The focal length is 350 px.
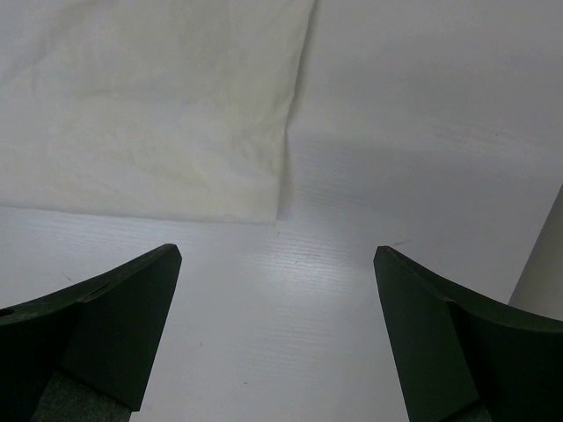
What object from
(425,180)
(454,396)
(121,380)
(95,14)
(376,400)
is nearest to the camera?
(454,396)

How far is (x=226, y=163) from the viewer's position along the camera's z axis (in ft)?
0.814

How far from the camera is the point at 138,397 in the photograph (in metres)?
0.112

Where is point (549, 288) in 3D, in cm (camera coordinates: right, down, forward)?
(22.5, 7.0, 29.5)

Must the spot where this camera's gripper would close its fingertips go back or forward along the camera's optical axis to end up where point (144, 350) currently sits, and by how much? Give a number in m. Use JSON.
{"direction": "back", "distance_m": 0.033}

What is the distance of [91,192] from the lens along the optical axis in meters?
0.247

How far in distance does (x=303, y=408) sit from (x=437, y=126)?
0.279m

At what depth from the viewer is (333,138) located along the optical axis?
0.812 feet

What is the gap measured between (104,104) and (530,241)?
34.4 cm

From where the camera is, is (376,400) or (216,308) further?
(376,400)

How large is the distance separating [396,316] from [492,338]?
0.193ft

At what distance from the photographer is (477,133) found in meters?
0.253

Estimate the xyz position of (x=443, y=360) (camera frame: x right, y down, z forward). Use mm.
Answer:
(38, 37, 84)

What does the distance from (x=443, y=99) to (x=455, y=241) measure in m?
0.113

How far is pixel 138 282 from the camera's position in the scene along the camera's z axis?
0.111 m

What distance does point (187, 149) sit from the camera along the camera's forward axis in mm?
243

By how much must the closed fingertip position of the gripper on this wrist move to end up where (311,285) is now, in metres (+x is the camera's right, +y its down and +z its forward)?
(0.024, 0.044, 0.136)

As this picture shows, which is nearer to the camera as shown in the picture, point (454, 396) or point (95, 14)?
point (454, 396)

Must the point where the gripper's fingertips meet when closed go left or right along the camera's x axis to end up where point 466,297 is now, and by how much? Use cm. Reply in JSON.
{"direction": "right", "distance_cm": 5.2}

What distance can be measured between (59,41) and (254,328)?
0.251 m

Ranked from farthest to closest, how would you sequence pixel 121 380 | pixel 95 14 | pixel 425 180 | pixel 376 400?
pixel 376 400 > pixel 425 180 > pixel 95 14 > pixel 121 380

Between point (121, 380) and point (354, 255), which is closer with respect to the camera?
point (121, 380)

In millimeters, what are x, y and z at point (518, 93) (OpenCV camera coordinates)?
(165, -83, 245)

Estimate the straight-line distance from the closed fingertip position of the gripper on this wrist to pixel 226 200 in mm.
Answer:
118

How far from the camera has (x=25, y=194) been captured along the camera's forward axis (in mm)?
244

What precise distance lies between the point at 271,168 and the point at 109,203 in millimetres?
121

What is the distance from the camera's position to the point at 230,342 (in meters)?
0.298
